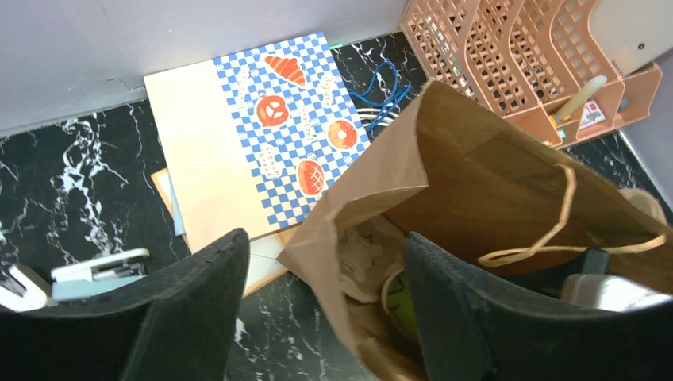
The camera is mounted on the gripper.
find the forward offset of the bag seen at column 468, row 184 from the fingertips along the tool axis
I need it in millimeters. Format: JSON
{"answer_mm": 100}
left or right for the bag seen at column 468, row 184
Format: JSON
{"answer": "right"}
